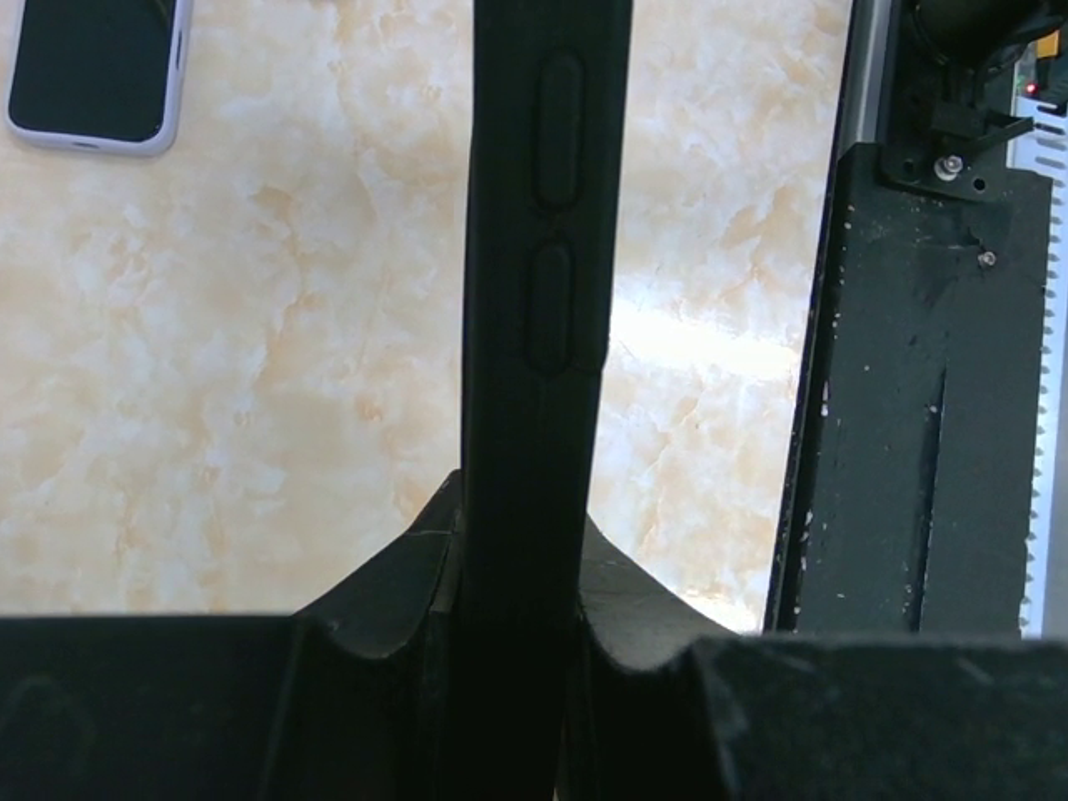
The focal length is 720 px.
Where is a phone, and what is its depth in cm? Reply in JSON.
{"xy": [97, 59], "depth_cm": 34.2}
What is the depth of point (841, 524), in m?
0.357
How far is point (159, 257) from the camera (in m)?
0.342
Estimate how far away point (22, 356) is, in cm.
32.9
